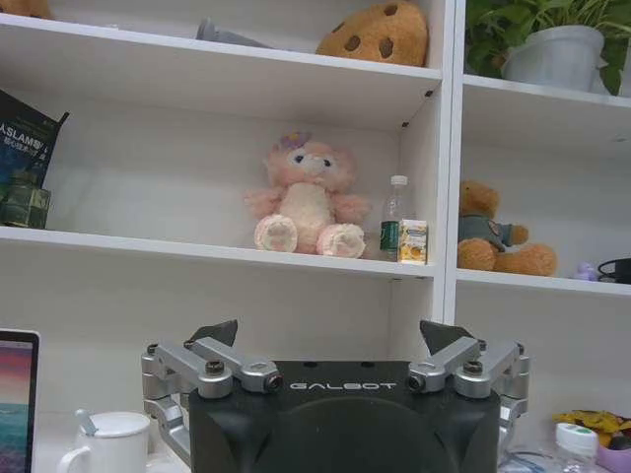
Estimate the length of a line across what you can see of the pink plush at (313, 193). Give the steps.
Real size: about 19.5 cm
Opposite edges: (265, 189), (364, 198)
Size in the image = sqrt((364 - 265)^2 + (198 - 189)^2) = 99 px
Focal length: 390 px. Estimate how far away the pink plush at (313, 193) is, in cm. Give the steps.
Depth = focal length * real size / size in the image = 390 * 19.5 / 99 = 76.8 cm
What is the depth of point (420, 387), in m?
0.118
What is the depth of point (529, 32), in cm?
69.4
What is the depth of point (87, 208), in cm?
82.6
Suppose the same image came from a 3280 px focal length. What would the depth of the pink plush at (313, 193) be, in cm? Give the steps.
Depth = focal length * real size / size in the image = 3280 * 19.5 / 99 = 646.1 cm
